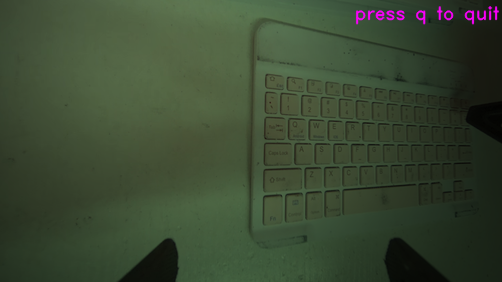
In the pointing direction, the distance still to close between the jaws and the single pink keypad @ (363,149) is 0.10 m.
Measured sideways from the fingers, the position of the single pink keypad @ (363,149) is 0.07 m right.
